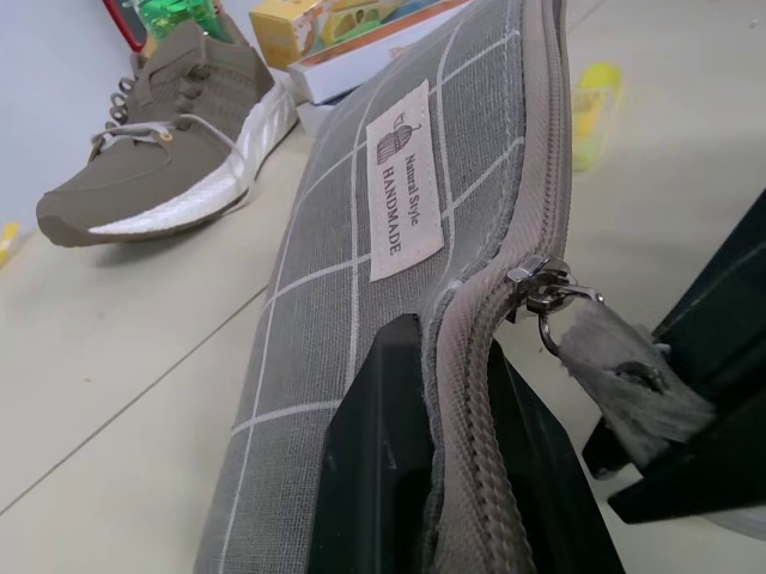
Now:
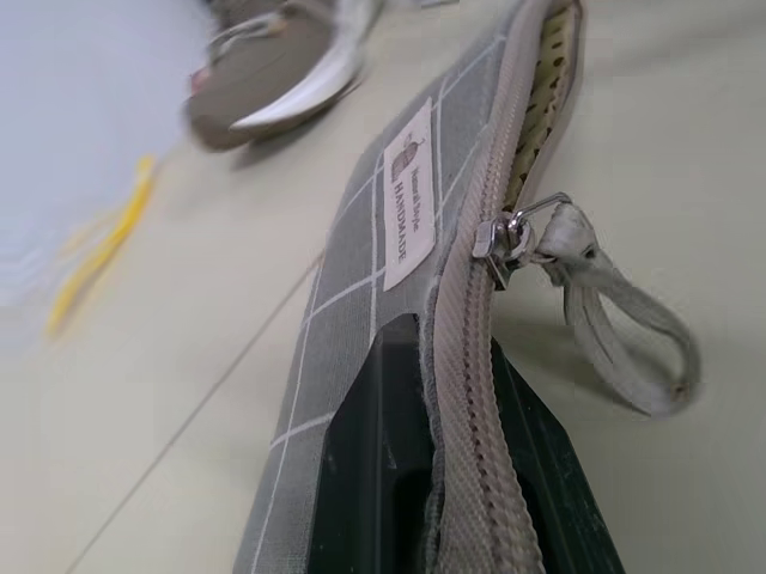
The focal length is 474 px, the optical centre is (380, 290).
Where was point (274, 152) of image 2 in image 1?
[140, 258]
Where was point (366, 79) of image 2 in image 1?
[251, 202]
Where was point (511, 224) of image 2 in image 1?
moved
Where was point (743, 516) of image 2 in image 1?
out of view
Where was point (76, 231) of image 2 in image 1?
out of view
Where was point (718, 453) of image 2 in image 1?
out of view
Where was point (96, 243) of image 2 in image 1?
out of view
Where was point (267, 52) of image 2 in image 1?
[149, 160]
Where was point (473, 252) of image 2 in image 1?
moved
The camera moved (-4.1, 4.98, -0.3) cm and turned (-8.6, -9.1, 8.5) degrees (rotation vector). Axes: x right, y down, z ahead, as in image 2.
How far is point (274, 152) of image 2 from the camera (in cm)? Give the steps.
Match in image 1: (140, 258)
Lens distortion: small
With the camera's turn undone = (140, 258) rotated by (8.6, 9.1, -8.5) degrees = (218, 219)
Disparity in y = 219 - 152 = 67 px
Pixels from centre = 219 - 290 = -71 px
Depth = (focal length * move down - pixels from centre * move ahead) / disparity = (474 * 4.98 - (-71) * (-0.3)) / 67 = (2360.52 - 21.3) / 67 = 2339.22 / 67 = 34.9 cm
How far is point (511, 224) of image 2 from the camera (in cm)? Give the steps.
Match in image 1: it moved, so can't triangulate
Depth: about 7.6 cm
